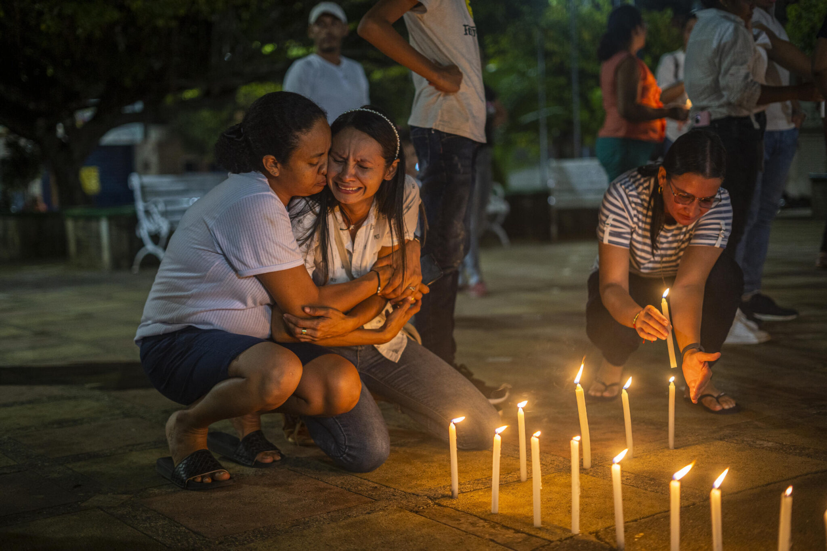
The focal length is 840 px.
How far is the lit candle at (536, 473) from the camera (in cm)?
219.3
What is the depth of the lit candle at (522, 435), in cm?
246.1
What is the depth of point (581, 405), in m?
2.623
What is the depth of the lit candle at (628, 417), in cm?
280.7
